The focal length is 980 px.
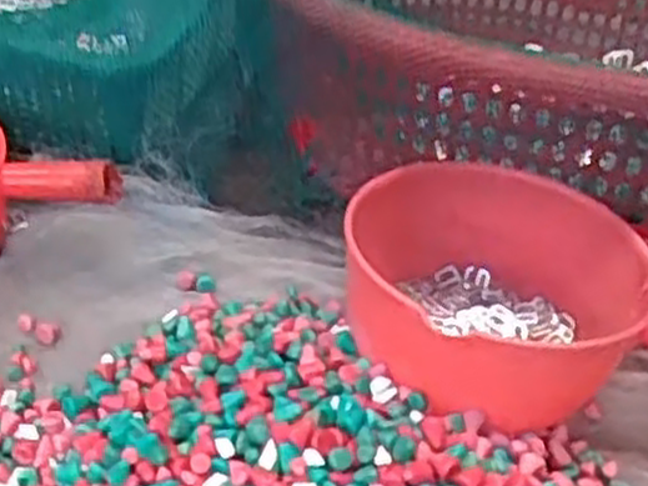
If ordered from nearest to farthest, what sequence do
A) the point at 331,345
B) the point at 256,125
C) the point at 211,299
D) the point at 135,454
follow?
the point at 135,454 < the point at 331,345 < the point at 211,299 < the point at 256,125

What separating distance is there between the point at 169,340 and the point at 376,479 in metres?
0.186

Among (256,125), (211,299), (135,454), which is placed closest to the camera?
(135,454)

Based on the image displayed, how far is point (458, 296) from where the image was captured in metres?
0.702

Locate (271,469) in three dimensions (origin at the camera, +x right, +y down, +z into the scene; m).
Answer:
(-0.029, 0.123, 0.526)

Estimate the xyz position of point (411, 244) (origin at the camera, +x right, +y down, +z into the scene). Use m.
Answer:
(0.061, 0.001, 0.692)

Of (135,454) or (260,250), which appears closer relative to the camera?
(135,454)

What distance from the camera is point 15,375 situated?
2.035 feet

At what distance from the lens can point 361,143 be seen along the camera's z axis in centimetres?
75.8

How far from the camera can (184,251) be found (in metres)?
0.709

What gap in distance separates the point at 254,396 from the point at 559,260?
0.766 feet

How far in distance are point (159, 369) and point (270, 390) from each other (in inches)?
3.31

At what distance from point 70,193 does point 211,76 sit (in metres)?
0.267

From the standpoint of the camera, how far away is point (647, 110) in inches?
23.51

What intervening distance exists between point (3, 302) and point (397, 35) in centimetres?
31.7

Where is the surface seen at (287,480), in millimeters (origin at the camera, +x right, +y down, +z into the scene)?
(-20, 129, 523)

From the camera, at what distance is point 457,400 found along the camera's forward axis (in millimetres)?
569

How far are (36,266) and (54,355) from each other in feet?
0.277

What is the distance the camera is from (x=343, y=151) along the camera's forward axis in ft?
2.503

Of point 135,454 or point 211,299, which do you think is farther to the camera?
point 211,299

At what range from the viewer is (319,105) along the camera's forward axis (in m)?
0.772

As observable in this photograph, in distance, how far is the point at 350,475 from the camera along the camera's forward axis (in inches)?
20.60

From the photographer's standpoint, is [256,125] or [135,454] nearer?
[135,454]
